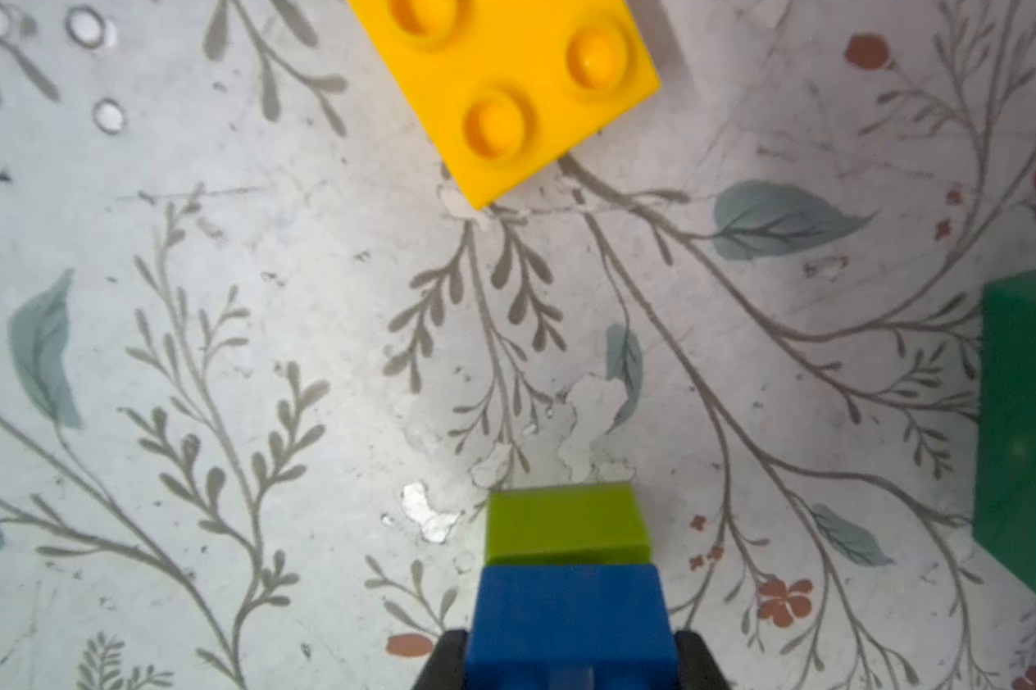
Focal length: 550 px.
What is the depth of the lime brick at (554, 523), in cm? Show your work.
Real span ≈ 3.1 cm
Edge pixels: (487, 523), (644, 523)
Span in the image = 644 - 487 = 157 px
Depth = focal length * real span / span in the image = 550 * 3.1 / 157 = 10.9 cm
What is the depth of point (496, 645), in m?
0.08
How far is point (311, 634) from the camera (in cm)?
12.6
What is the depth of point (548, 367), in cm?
11.1
